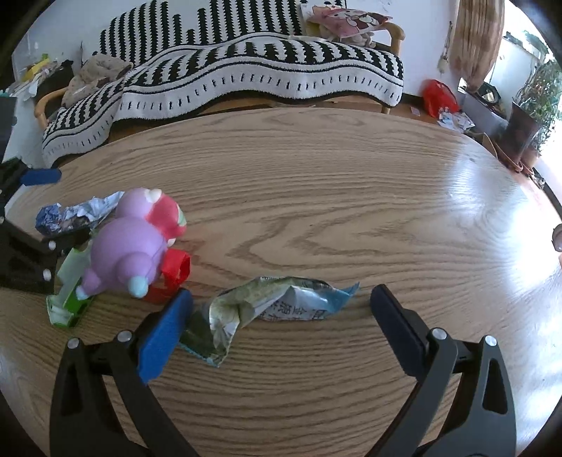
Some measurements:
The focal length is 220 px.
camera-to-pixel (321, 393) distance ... 8.7 cm
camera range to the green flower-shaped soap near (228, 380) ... no green flower-shaped soap visible
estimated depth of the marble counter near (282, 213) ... not in frame
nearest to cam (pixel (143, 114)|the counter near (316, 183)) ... the counter near (316, 183)
